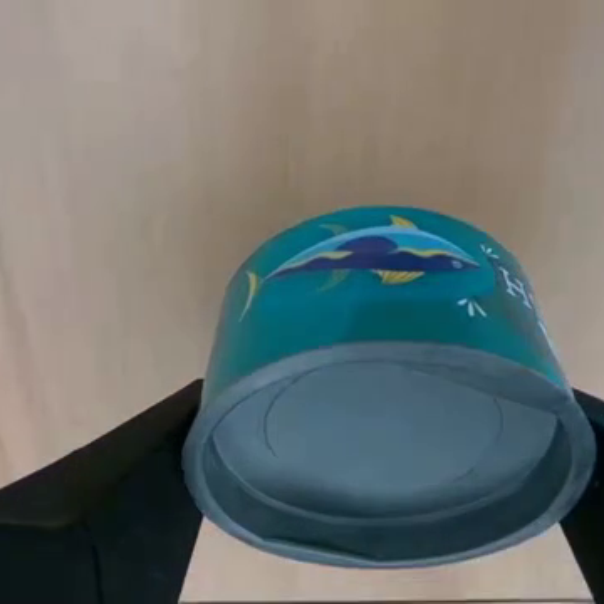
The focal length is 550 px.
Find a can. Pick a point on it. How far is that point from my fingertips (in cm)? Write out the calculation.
Where the fingertips would meet: pixel (382, 397), depth ≈ 10.9 cm
Can: pixel (390, 447), depth ≈ 9.6 cm
Ahead = object depth - fingertip depth = 9.6 - 10.9 = -1.3 cm
Right of the fingertips ≈ 0.0 cm
Down from the fingertips ≈ 0.7 cm
Straight-line distance = √(ahead² + right² + down²) = √((-1.3)² + 0.0² + 0.7²) = 1.5 cm
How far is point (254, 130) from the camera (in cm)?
14.5
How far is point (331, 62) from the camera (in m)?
0.135
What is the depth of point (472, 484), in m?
0.099
